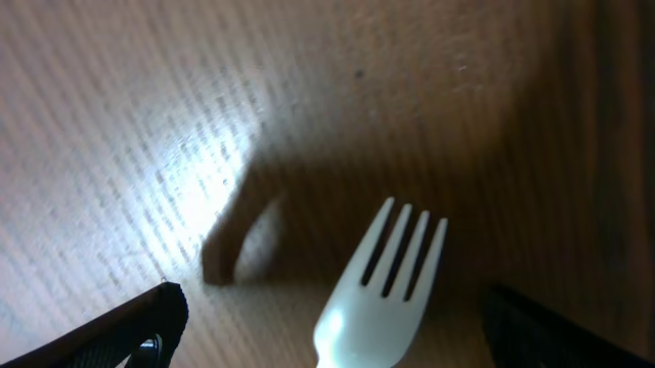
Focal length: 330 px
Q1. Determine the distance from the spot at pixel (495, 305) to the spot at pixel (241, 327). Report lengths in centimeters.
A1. They're about 7.8 centimeters apart.

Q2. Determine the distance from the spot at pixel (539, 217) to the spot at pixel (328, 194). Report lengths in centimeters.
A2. They're about 5.7 centimeters apart.

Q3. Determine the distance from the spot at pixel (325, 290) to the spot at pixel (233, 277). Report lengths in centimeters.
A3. They're about 2.9 centimeters apart.

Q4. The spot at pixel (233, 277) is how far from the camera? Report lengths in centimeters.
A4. It's 10.3 centimeters away.

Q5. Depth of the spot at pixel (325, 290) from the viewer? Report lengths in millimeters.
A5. 101 millimeters, roughly.

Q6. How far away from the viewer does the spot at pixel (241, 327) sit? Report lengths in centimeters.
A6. 10.9 centimeters from the camera.

